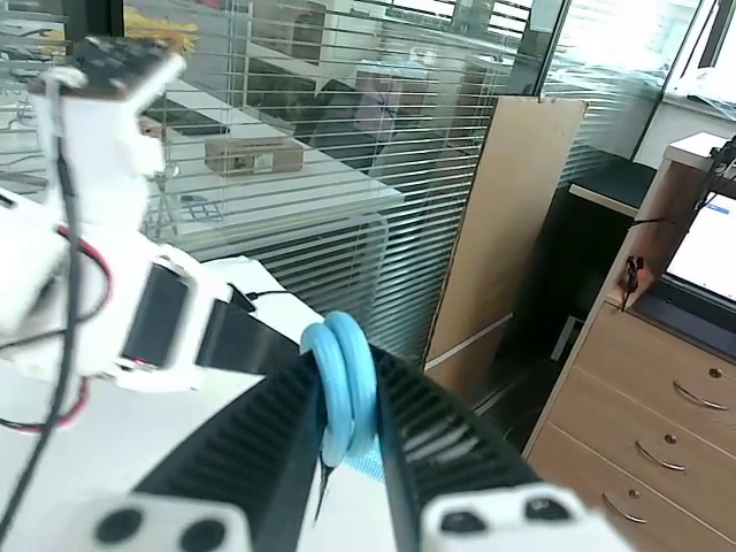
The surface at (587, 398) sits 119.7cm from the camera.
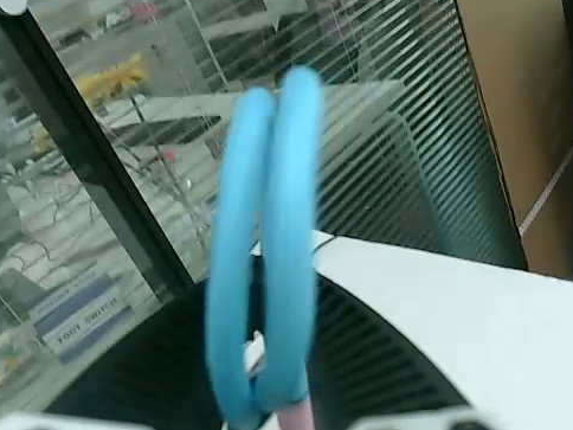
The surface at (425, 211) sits 106.4cm from the camera.
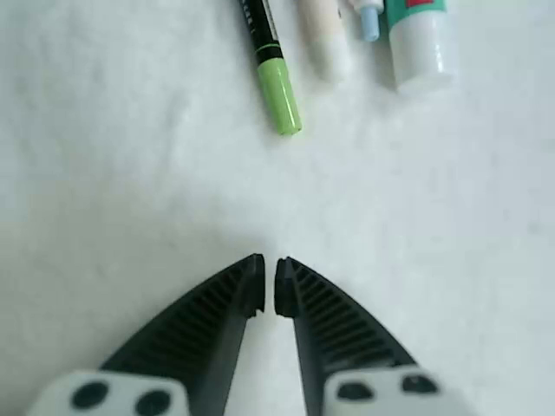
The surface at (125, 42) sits 16.7cm from the camera.
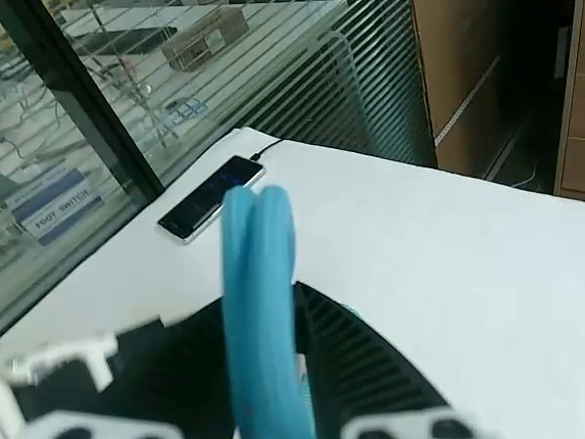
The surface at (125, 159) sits 69.6cm from the camera.
